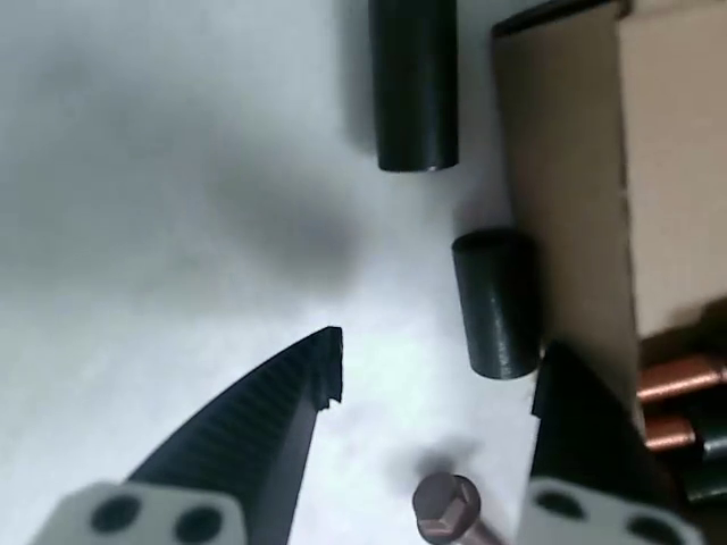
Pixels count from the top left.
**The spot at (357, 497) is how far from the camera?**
Estimated at 14.9 centimetres.

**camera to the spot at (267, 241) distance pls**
12.0 centimetres or so.

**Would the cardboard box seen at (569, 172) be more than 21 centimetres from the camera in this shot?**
nope

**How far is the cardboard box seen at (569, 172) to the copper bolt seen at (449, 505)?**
roughly 8.8 centimetres

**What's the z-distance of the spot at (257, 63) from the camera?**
Roughly 10.8 centimetres.

